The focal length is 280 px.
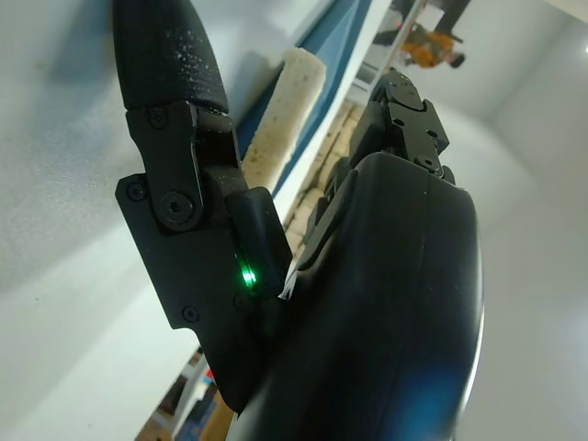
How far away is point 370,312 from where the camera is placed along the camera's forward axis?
5.9 centimetres

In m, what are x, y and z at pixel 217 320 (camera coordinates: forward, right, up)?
(0.076, -0.018, -0.029)

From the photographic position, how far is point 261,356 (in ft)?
0.25

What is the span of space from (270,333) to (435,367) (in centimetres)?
4.0

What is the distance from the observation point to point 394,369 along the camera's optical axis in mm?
57

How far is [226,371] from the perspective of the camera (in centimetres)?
7.8

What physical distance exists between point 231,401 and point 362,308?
0.163 feet

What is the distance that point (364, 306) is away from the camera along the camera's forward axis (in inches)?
2.35

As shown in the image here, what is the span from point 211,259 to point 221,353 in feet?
0.09

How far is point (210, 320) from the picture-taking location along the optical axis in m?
0.08

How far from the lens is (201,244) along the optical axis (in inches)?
2.87

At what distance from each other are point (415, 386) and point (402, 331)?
0.01 m

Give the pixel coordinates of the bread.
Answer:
(281, 114)

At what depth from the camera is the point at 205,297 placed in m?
0.07

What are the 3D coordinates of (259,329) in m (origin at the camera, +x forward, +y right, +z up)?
(0.077, -0.007, -0.032)
